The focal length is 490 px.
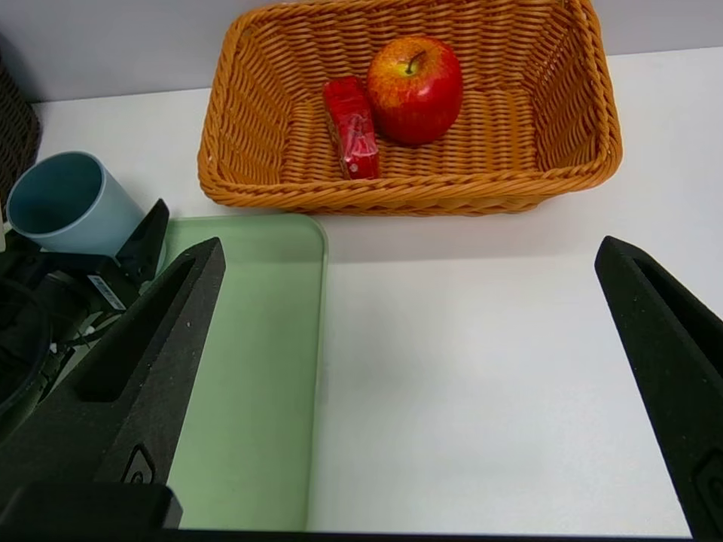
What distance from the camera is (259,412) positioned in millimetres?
364

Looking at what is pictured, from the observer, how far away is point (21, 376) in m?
0.28

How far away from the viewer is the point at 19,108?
0.48 m

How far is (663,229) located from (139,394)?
0.43 metres

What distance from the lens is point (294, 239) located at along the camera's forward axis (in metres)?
0.42

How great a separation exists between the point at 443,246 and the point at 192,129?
28.5cm

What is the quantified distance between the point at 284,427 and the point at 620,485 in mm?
232

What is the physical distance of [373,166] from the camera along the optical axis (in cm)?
37.9

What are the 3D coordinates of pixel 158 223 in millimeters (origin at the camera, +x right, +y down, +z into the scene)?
(-161, -38, 389)

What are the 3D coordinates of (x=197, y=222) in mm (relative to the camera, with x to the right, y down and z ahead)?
(-146, -43, 440)

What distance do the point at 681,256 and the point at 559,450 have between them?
18.7 centimetres

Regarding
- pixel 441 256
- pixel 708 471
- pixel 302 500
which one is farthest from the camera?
pixel 441 256

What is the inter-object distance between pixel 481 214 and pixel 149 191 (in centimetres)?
31.1

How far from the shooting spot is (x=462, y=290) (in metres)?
0.39

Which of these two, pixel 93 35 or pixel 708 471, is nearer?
pixel 708 471

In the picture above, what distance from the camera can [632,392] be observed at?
343 mm

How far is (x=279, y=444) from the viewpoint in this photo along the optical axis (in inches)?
13.84

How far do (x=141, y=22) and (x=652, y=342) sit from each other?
494 mm

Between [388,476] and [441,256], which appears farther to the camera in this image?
[441,256]

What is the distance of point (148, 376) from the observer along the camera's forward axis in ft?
0.27

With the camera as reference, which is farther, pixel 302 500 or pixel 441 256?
pixel 441 256

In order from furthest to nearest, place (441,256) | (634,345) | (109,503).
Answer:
(441,256) > (634,345) > (109,503)

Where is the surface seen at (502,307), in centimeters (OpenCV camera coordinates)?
(11.0, 2.9, 38.1)
